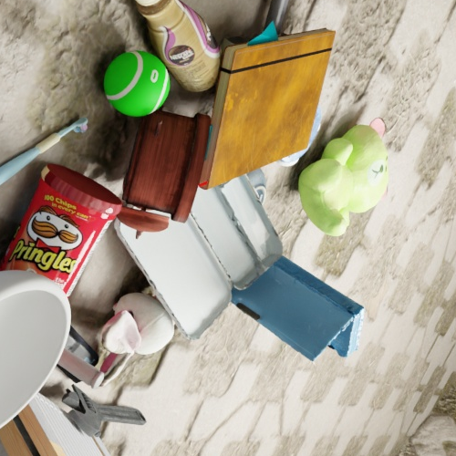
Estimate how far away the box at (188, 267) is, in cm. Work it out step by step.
Endpoints: (117, 220), (194, 339)
Real size ≈ 17.5 cm
Size in the image = √((194 − 117)² + (339 − 220)²) = 142 px
Focal length ≈ 840 px
Distance from the camera = focal length × real size ÷ size in the image = 840 × 17.5 ÷ 142 = 103.5 cm
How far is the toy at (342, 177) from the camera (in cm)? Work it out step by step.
Endpoints: (300, 201), (385, 127)
Real size ≈ 17.5 cm
Size in the image = √((385 − 300)² + (201 − 127)²) = 113 px
Distance from the camera = focal length × real size ÷ size in the image = 840 × 17.5 ÷ 113 = 130.1 cm
